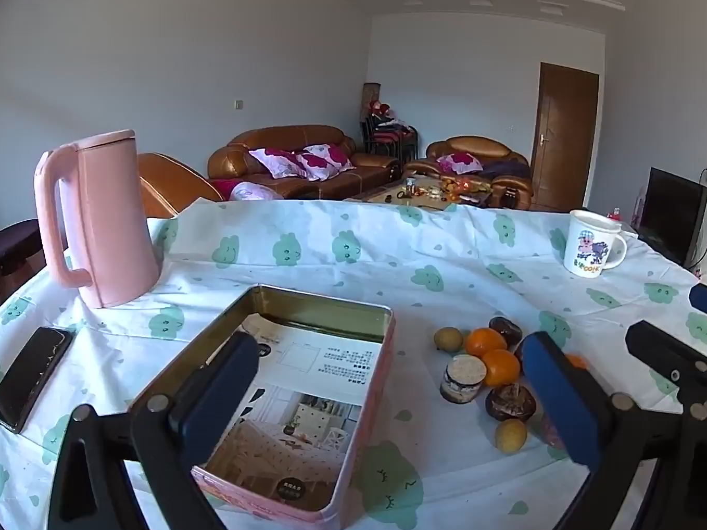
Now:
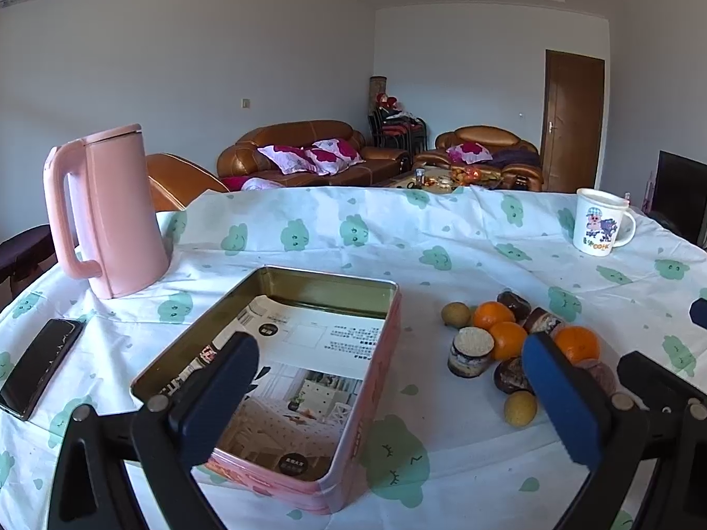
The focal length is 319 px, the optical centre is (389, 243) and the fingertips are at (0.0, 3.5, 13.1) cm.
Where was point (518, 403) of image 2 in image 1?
[509, 430]
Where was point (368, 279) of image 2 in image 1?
[362, 303]
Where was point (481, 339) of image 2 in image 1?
[474, 367]
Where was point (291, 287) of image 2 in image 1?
[284, 307]
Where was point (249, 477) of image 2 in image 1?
[248, 503]
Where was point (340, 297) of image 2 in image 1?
[334, 318]
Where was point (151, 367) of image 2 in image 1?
[146, 391]
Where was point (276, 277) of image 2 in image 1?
[269, 296]
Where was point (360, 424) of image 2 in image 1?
[357, 452]
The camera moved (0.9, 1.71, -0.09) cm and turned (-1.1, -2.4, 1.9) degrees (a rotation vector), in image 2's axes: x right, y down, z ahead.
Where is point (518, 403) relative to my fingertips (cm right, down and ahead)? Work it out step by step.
Same point in image 1: (509, 430)
Lens distortion: too large to triangulate
Estimated depth: about 18.9 cm
Right of the camera: about 9.0 cm
Down from the camera: about 11.1 cm
From the fingertips = (right, down, depth) - fingertips = (9.0, 11.1, 18.9) - (0.0, 3.5, 13.1) = (9.0, 7.6, 5.8) cm
If I closed now, would that point be between the fingertips? no
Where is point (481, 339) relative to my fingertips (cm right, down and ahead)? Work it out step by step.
Same point in image 1: (474, 367)
Lens distortion: too large to triangulate
Estimated depth: about 24.2 cm
Right of the camera: about 7.4 cm
Down from the camera: about 7.8 cm
From the fingertips = (right, down, depth) - fingertips = (7.4, 7.8, 24.2) - (0.0, 3.5, 13.1) = (7.4, 4.3, 11.1) cm
If I closed now, would that point be between the fingertips? no
